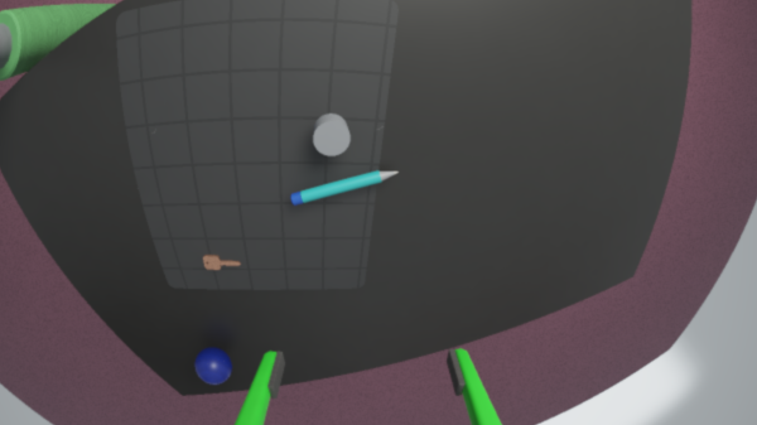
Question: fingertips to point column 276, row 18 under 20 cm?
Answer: No.

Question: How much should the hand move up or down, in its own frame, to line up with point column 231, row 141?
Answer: Estimate: 4.7 cm up.

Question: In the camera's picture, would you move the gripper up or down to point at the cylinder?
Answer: I'd say up.

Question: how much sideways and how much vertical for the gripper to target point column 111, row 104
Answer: 28.1 cm to the left and 11.2 cm up.

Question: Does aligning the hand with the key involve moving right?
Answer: No.

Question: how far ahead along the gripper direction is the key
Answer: Something like 26.7 cm.

